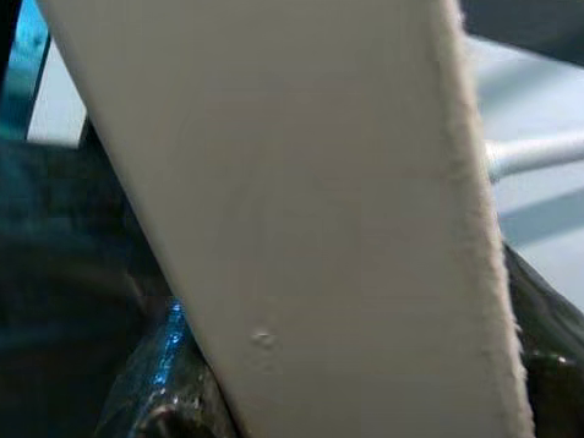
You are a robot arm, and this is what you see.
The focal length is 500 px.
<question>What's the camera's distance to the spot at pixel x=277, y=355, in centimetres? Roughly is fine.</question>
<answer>6 cm</answer>
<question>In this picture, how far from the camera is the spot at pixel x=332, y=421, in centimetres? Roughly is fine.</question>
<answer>7 cm</answer>
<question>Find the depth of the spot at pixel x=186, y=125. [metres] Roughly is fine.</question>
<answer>0.06 m</answer>
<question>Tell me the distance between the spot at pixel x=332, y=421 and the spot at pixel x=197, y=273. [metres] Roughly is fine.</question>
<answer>0.03 m</answer>
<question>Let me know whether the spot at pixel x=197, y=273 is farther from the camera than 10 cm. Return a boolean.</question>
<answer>false</answer>
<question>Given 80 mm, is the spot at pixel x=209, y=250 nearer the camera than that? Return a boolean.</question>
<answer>true</answer>
